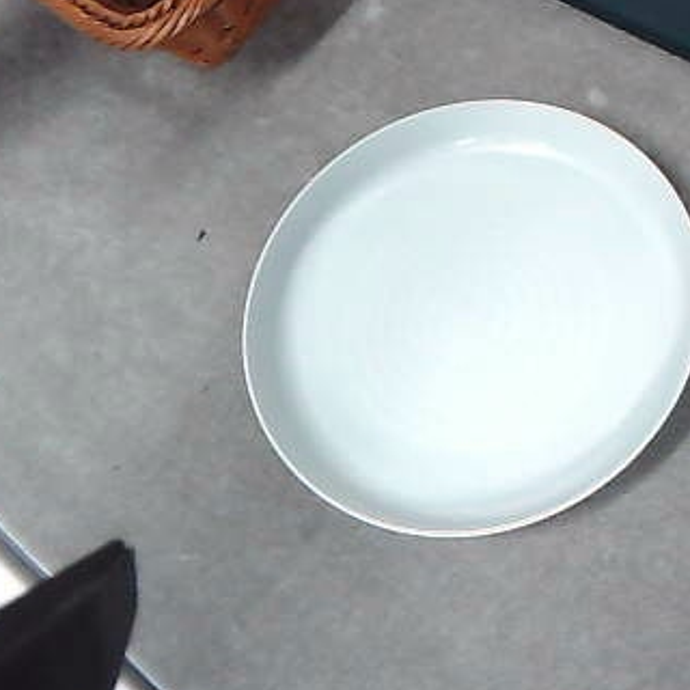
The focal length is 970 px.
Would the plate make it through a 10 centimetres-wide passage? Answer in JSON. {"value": false}
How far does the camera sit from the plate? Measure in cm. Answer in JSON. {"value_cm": 39.4}
